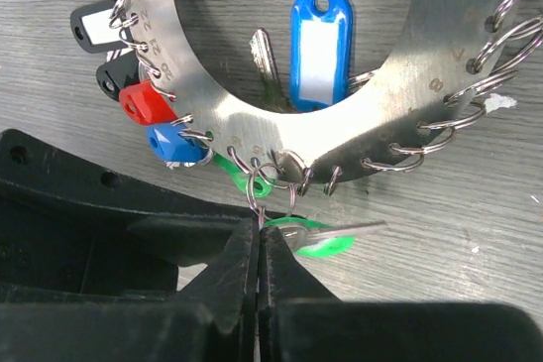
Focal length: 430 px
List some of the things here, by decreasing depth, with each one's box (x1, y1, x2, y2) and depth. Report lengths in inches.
- red key tag: [119, 80, 177, 126]; 7.8 in
- silver key: [250, 28, 291, 112]; 6.9 in

